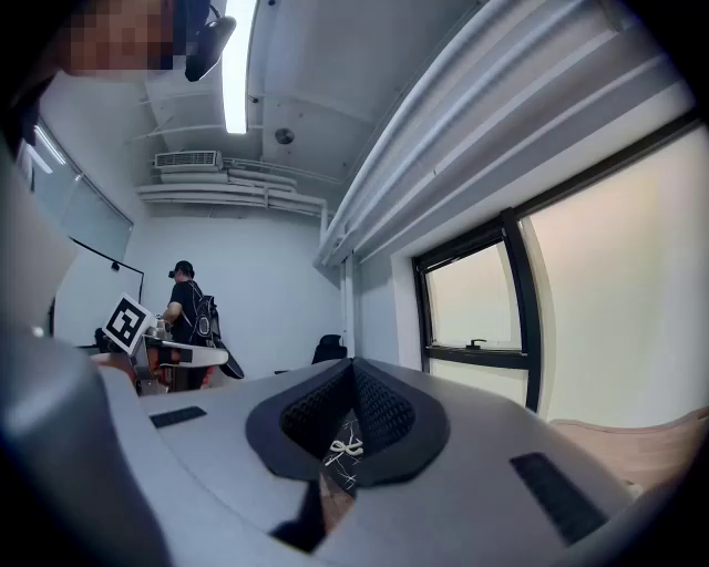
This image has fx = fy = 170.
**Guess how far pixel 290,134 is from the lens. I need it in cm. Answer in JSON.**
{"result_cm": 132.9}

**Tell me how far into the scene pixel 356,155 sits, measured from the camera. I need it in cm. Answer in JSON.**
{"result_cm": 202.2}

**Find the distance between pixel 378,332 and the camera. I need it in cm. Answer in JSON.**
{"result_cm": 166.3}

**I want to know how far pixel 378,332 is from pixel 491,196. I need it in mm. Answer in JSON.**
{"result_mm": 1469}

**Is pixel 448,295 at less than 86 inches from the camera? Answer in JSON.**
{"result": true}

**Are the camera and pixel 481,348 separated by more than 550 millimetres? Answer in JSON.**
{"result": true}

